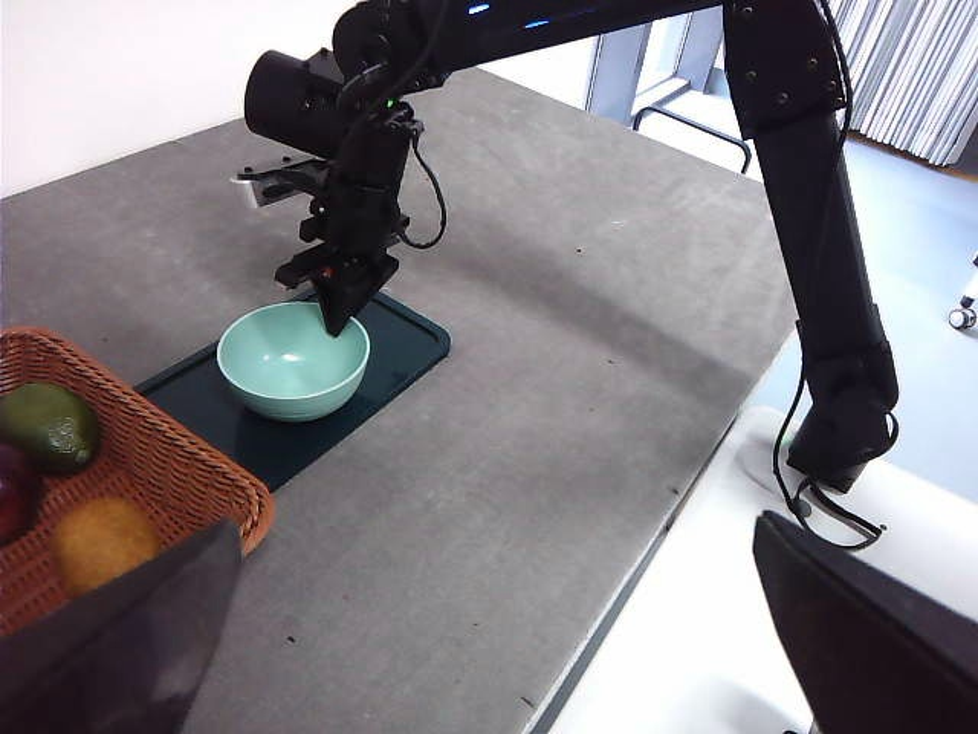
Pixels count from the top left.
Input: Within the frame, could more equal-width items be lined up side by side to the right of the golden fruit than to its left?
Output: yes
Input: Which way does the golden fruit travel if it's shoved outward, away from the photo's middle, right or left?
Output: left
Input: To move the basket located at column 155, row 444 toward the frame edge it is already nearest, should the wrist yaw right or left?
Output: right
